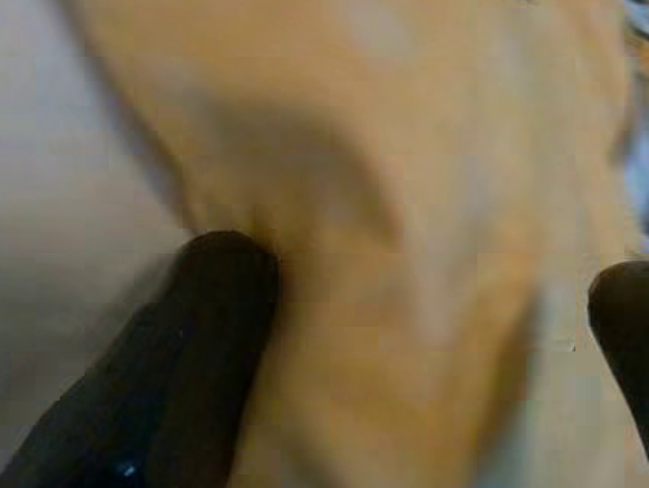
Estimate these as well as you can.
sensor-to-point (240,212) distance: 101 mm
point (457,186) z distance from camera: 102 mm
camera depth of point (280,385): 93 mm
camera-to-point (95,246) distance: 93 mm
